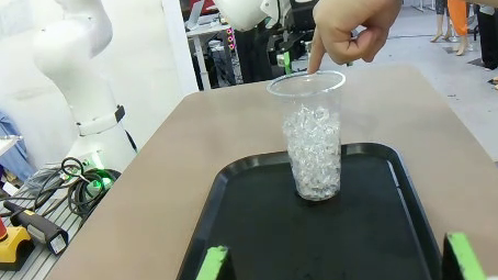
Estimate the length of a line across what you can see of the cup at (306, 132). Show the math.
Physical size ≈ 15.0 cm
Endpoints: (306, 73), (306, 199)
Size in the image = 199 − 73 = 126 px
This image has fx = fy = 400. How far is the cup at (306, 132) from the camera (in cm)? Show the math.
Depth = focal length × physical size ÷ size in the image = 400 × 15.0 ÷ 126 = 47.6 cm
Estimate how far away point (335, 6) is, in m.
0.371
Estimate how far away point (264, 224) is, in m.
0.446
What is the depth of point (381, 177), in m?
0.494
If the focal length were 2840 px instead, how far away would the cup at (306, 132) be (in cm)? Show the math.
Depth = focal length × physical size ÷ size in the image = 2840 × 15.0 ÷ 126 = 338.1 cm
